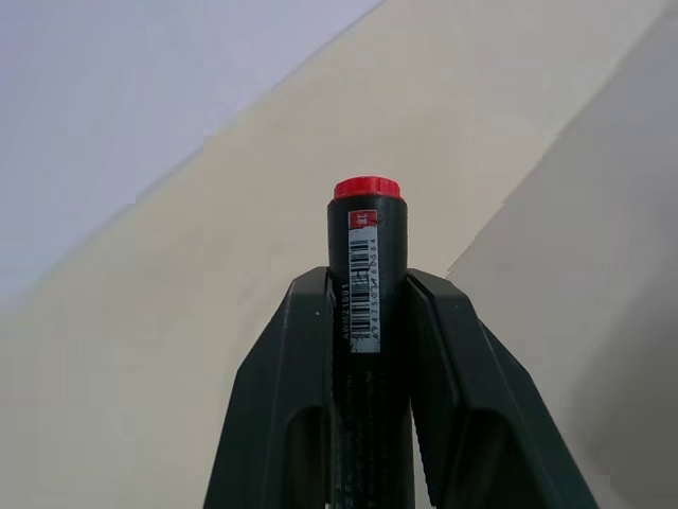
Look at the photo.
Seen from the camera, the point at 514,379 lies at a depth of 62 millimeters.
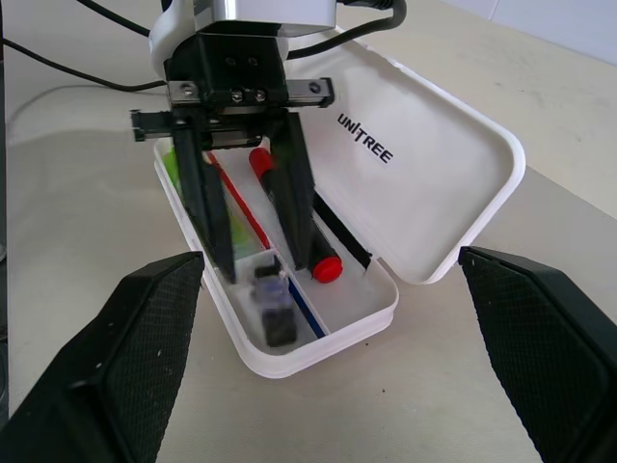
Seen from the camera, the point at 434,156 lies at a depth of 188 millimeters.
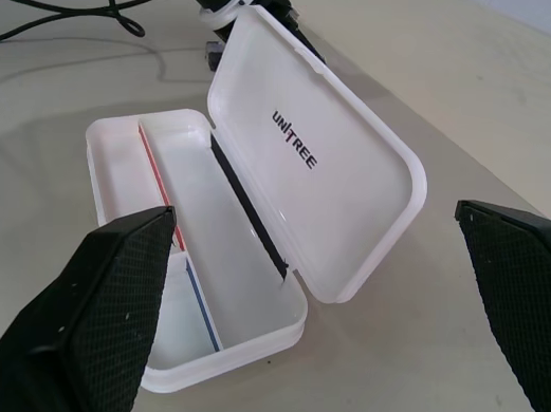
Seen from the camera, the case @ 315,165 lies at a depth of 217 millimeters.
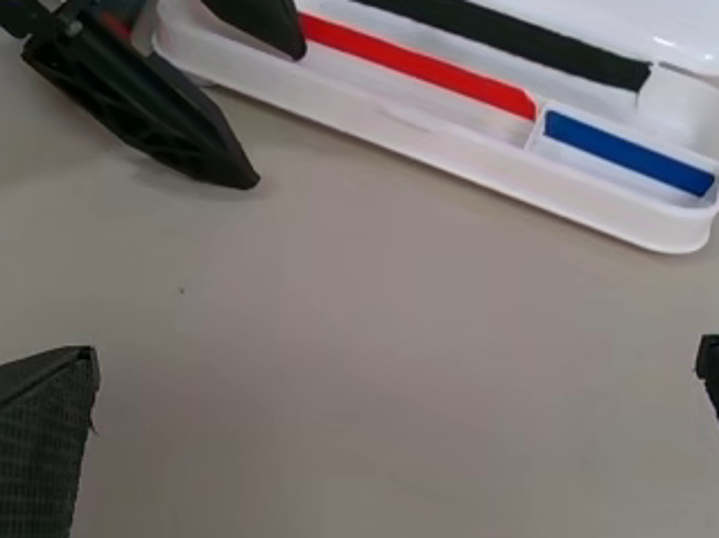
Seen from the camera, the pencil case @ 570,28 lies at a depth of 343 millimeters.
